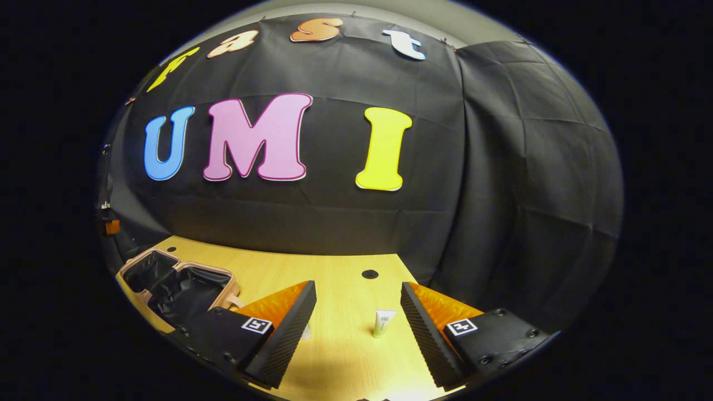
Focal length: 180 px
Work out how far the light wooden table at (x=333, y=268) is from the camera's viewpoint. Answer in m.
0.572 metres
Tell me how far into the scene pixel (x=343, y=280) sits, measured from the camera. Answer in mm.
504 millimetres
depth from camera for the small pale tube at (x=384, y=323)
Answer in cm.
25.0 centimetres
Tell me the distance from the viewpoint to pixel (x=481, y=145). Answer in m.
0.592 metres
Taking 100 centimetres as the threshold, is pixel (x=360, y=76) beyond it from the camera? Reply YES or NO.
NO
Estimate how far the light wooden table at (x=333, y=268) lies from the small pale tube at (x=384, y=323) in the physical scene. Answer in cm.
34.6 centimetres
